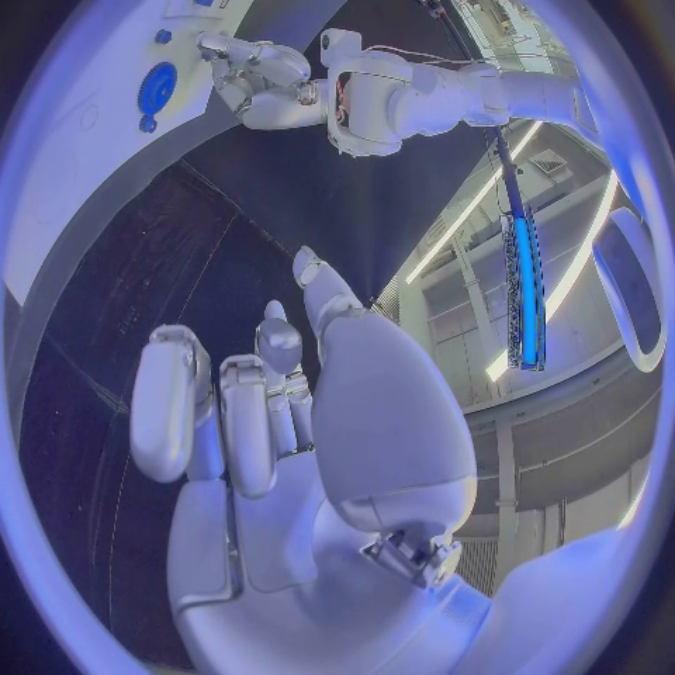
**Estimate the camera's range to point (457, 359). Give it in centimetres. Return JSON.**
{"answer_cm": 236.0}

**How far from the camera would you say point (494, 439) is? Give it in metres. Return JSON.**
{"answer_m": 1.503}

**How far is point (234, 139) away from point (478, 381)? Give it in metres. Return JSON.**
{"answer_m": 3.041}

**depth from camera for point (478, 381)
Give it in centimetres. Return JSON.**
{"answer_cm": 205.4}

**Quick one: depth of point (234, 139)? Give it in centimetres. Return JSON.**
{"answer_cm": 59.3}

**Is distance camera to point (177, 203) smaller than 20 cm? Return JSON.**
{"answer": false}

